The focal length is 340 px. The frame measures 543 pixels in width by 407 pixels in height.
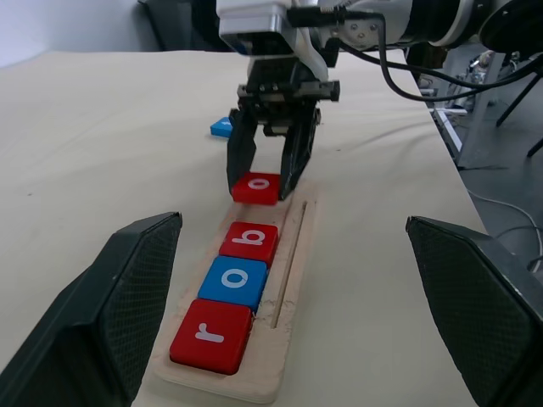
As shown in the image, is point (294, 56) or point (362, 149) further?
point (362, 149)

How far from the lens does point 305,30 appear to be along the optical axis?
22.0 centimetres

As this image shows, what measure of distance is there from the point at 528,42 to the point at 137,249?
330mm

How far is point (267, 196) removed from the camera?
230mm

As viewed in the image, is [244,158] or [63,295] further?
[244,158]

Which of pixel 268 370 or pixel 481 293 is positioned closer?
pixel 481 293

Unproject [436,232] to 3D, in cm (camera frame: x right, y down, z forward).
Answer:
(4.3, 0.7, 8.6)

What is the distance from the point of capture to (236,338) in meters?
0.154

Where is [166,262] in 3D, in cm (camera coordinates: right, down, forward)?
(-2.8, 1.5, 9.1)

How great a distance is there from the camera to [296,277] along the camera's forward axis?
19.2 cm

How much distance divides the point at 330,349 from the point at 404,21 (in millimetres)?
246

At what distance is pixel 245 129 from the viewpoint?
251 millimetres

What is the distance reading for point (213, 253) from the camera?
0.213 metres

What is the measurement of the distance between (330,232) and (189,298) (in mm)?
103

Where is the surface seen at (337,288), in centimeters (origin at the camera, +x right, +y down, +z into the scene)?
(3.8, 4.8, 19.2)

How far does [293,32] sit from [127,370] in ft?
0.660

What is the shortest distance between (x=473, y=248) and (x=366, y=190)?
0.208 m

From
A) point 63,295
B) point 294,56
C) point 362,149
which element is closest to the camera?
point 63,295

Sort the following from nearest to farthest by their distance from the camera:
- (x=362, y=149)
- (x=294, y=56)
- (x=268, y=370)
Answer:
(x=268, y=370) → (x=294, y=56) → (x=362, y=149)

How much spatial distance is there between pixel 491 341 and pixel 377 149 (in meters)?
0.289

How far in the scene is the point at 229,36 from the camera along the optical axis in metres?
0.198

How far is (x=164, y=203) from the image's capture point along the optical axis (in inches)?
10.51

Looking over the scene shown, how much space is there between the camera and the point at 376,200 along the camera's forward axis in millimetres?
264
